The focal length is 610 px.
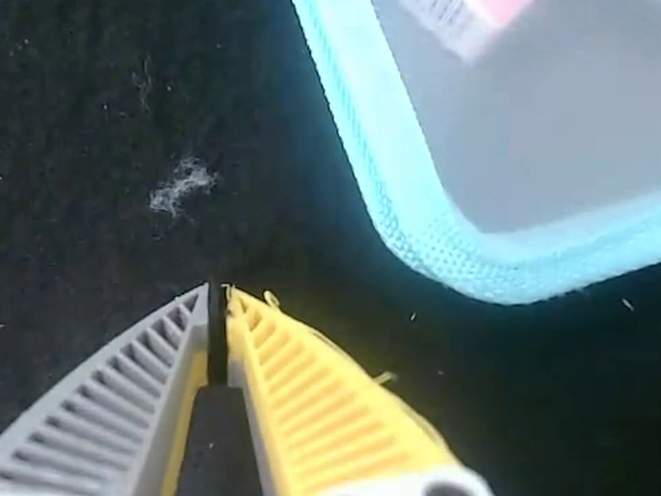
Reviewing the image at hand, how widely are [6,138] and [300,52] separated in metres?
0.082

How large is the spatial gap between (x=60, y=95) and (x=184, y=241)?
0.053 meters

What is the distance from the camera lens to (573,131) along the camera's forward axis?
0.148 meters

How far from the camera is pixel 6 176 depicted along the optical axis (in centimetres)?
15.6

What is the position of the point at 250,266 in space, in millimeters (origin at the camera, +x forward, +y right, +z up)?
(152, -20, -5)

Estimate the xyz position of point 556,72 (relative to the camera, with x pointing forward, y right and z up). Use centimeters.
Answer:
(15.1, 5.4, 4.2)

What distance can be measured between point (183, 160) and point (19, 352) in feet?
0.208

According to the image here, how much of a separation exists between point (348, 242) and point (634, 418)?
0.074 meters

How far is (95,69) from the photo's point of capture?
0.520ft

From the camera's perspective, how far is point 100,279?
0.152m

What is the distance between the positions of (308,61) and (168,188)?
49mm

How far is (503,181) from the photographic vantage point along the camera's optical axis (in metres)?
0.144

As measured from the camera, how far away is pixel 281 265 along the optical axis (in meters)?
0.152

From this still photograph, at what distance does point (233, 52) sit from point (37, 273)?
0.077m

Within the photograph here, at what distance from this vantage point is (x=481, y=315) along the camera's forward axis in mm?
149

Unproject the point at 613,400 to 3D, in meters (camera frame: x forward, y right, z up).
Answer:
(0.146, 0.063, -0.034)

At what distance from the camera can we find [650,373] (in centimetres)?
14.7

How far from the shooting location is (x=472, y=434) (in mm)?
146
